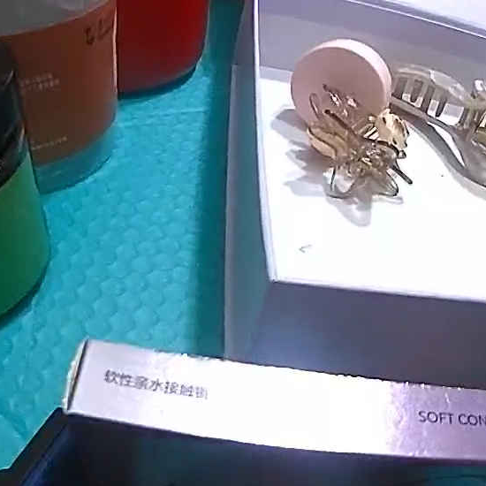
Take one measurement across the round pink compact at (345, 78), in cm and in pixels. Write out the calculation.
Actual size ~ 5.1 cm
Opposite edges: (290, 86), (389, 72)
Size in the image = sqrt((389 - 290)**2 + (86 - 72)**2) = 100 px
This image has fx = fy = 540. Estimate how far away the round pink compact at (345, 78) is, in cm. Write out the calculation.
Depth = focal length * actual size / size in the image = 540 * 5.1 / 100 = 27.5 cm
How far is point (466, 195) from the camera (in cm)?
28.1
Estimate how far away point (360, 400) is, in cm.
8.7
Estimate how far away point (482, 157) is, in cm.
29.0
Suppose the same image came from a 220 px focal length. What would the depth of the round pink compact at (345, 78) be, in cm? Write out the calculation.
Depth = focal length * actual size / size in the image = 220 * 5.1 / 100 = 11.2 cm
